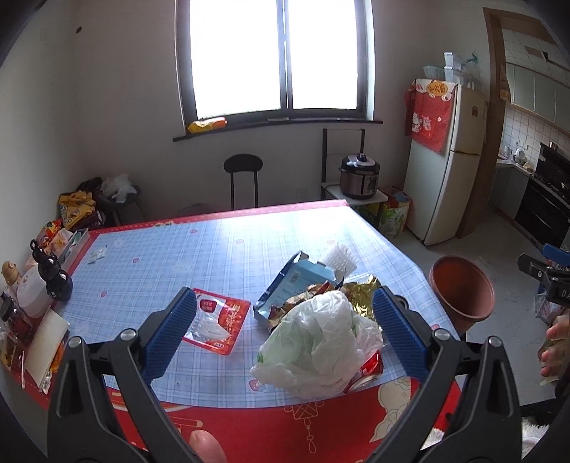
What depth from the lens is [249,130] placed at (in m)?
1.326

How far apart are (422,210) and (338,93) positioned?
117.9 cm

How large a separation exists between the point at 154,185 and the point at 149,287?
1.086 metres

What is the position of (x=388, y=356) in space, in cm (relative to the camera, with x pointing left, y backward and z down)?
(-19.4, -33.0, 24.0)

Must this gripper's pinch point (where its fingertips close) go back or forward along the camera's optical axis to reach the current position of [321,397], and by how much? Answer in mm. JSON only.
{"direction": "forward", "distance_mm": 153}

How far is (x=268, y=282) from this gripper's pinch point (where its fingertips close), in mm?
391

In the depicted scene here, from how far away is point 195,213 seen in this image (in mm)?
1459

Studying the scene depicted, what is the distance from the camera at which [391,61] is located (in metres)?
1.214

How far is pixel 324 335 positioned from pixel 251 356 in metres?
0.192

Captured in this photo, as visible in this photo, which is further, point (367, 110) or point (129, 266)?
point (367, 110)

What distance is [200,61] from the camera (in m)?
1.063

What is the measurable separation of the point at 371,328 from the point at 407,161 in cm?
196.8

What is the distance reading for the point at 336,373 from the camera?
0.785 feet

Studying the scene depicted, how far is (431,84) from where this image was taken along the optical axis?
1.087 metres

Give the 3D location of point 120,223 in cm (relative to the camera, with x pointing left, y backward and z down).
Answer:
(111.5, -118.1, -3.8)

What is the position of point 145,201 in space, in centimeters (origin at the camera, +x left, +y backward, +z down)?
(100.9, -134.6, -20.0)

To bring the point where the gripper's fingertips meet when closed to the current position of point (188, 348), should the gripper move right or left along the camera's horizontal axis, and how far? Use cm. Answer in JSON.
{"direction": "left", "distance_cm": 19.3}

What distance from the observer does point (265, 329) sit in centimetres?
40.5

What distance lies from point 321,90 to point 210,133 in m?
0.899

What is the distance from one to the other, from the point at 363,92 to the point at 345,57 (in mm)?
342

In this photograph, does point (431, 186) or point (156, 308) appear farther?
point (431, 186)

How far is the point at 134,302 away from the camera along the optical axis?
0.447 meters

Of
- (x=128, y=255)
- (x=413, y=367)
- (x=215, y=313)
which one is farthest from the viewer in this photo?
(x=128, y=255)

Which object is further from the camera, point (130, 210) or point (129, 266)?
point (130, 210)

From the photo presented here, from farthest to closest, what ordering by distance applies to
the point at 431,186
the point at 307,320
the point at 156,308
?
the point at 431,186 → the point at 156,308 → the point at 307,320

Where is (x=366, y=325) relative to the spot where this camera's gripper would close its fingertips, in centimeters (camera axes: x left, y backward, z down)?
(-12.1, -16.0, 11.0)

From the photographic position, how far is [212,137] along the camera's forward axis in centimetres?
128.0
